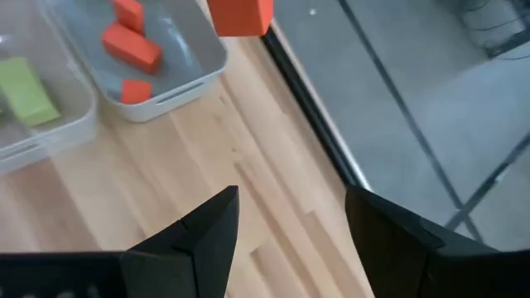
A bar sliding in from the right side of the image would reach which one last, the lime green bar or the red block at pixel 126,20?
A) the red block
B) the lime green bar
B
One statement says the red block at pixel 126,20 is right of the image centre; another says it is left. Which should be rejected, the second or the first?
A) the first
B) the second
A
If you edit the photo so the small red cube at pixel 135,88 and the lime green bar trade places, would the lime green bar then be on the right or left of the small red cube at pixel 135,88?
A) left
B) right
B
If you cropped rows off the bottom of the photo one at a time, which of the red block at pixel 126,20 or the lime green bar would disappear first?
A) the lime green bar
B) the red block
A
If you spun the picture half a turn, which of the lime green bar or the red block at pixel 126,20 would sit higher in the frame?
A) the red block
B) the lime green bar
B
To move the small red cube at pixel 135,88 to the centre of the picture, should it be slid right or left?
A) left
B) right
B
